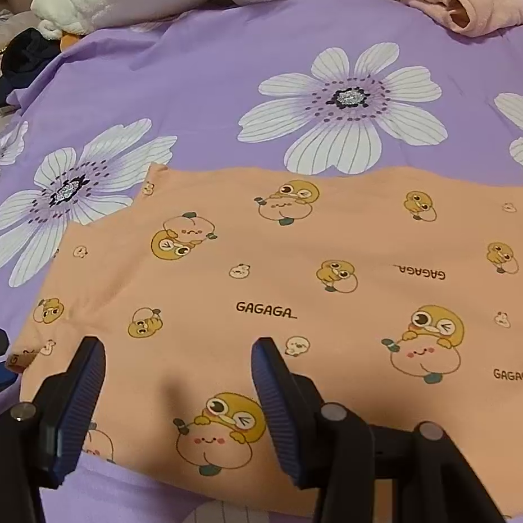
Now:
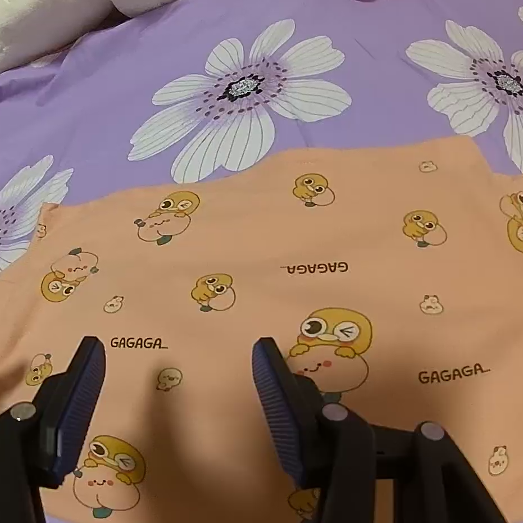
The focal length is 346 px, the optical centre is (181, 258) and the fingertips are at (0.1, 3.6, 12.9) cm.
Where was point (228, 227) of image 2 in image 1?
[347, 222]
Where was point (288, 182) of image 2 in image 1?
[400, 194]
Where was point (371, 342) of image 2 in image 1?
[462, 338]
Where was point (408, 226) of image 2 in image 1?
[491, 253]
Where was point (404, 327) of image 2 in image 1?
[484, 333]
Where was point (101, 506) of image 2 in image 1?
[208, 464]
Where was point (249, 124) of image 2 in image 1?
[357, 134]
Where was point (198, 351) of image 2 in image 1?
[324, 325]
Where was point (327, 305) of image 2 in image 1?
[431, 303]
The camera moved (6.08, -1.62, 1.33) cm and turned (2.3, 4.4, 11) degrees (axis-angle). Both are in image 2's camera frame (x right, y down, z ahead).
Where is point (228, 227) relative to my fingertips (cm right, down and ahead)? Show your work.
Same point in image 1: (347, 222)
Lens distortion: too large to triangulate
Estimated depth ~ 20.8 cm
Right of the camera = (x - centre x) * depth / focal length = (228 - 181) * 20.8 / 346 = 2.8 cm
Down from the camera = (y - centre y) * depth / focal length = (227 - 258) * 20.8 / 346 = -1.9 cm
From the fingertips = (right, down, depth) - fingertips = (2.8, -1.9, 20.8) - (0.1, 3.6, 12.9) = (2.7, -5.5, 7.9) cm
Between the fingers? no
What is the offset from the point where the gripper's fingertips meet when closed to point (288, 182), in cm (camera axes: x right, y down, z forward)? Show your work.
Same point in image 1: (400, 194)
Lens distortion: too large to triangulate
Estimated depth ~ 20.4 cm
Right of the camera ~ 6.6 cm
Down from the camera ~ -4.7 cm
From the fingertips = (right, down, depth) - fingertips = (6.6, -4.7, 20.4) - (0.1, 3.6, 12.9) = (6.5, -8.3, 7.5) cm
Between the fingers? no
